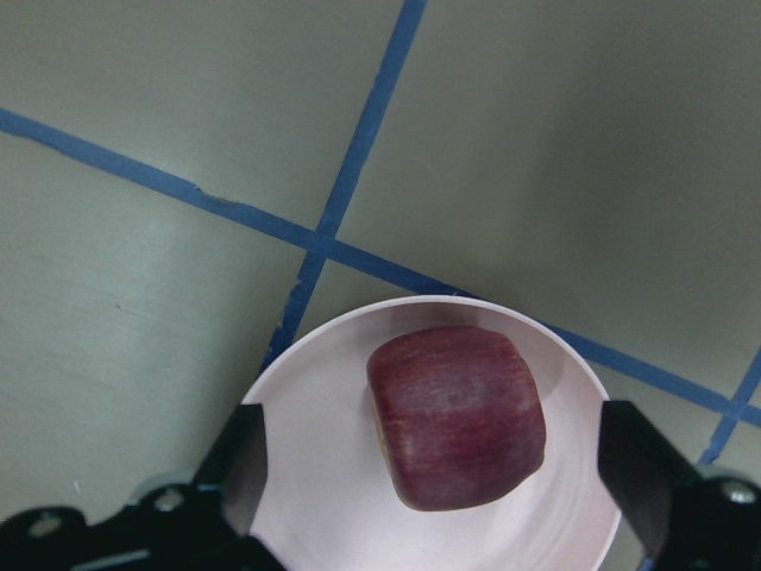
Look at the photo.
### Please work out how wide the apple at (457, 415) is. Tell me briefly.
Looks like 6.2 cm.

### Using depth, how far is the plate at (308, 477) from the apple at (457, 415)? Tell me briefly.
It's about 10.8 cm.

